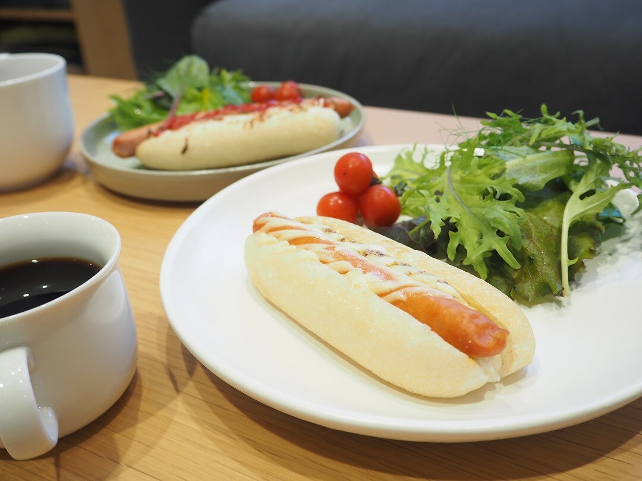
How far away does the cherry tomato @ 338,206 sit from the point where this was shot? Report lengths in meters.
0.517 m
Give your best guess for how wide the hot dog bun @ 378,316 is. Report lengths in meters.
0.057 m
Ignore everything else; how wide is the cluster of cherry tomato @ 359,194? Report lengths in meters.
0.045 m
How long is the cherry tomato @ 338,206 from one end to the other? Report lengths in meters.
0.024 m
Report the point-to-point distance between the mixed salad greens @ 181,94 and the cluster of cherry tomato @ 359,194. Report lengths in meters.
0.262 m
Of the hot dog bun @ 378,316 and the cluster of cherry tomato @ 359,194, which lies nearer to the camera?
the hot dog bun
